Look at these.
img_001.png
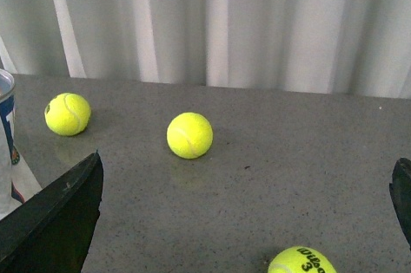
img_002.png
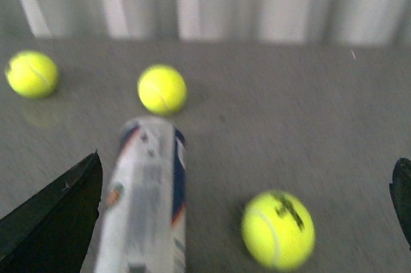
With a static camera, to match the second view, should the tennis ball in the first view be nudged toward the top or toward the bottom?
Toward the bottom

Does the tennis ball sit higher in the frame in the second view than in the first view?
No

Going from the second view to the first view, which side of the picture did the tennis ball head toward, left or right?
Left

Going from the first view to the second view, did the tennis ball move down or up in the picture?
Down

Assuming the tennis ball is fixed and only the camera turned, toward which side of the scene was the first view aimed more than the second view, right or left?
Right

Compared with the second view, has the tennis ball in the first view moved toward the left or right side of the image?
Left

